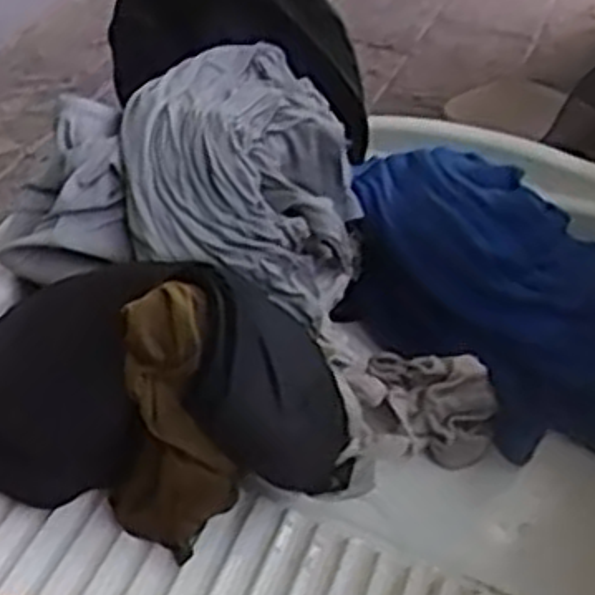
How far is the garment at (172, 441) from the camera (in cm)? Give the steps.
Edge pixels: (198, 286), (177, 563)
Physical span ≈ 12.9 cm
Span in pixels = √((198 - 177)² + (563 - 286)²) = 278 px
Focal length ≈ 1040 px
Depth = focal length · physical span / span in pixels = 1040 · 12.9 / 278 = 48.3 cm
